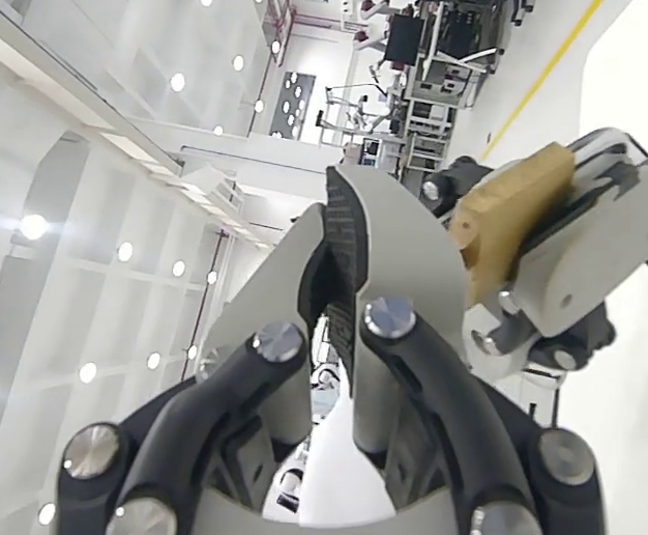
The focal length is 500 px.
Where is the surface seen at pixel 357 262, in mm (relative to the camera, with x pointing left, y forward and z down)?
(-7, 103, -1)

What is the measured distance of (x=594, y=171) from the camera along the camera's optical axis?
13.3 centimetres

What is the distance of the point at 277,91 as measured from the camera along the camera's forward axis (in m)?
6.615

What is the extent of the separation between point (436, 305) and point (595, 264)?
0.237ft

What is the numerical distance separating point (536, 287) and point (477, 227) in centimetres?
2.8

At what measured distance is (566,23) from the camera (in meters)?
2.863

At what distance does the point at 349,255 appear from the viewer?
4.22 inches

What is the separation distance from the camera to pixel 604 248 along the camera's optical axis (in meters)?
0.138

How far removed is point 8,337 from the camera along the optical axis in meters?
3.793

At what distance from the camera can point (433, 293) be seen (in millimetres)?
96

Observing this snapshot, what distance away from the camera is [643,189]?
0.440 feet

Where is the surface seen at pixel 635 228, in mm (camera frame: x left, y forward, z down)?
(-90, 143, -11)

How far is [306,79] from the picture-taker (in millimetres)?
6546

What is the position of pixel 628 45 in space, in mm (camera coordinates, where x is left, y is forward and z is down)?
(-320, 488, -229)
